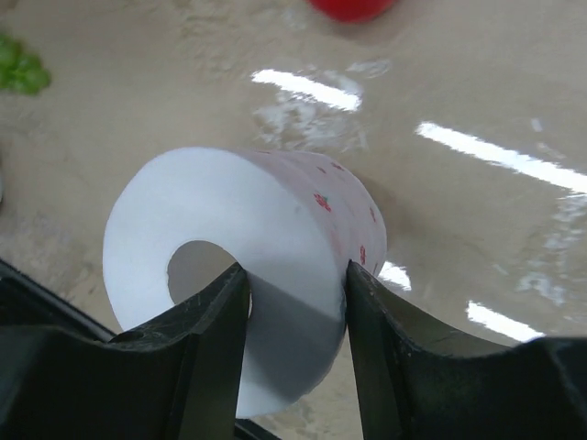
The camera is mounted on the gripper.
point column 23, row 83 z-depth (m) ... 0.364
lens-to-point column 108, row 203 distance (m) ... 0.367
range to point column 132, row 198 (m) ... 0.146
